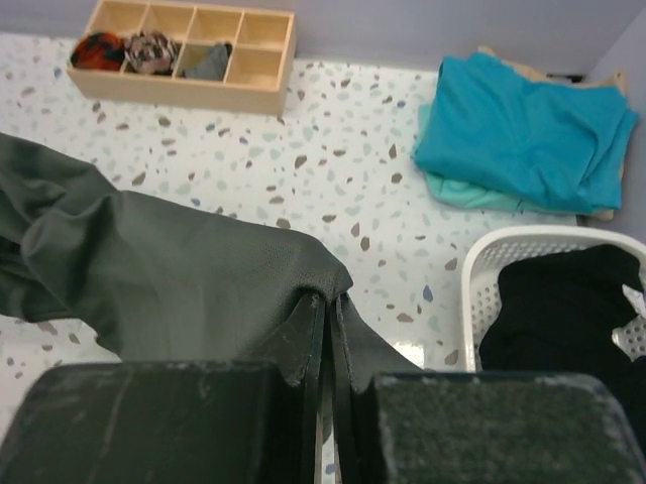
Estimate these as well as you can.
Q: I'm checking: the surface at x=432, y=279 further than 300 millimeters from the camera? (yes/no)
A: Yes
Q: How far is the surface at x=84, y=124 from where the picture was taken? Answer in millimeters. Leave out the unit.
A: 591
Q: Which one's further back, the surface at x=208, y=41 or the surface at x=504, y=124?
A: surface at x=208, y=41
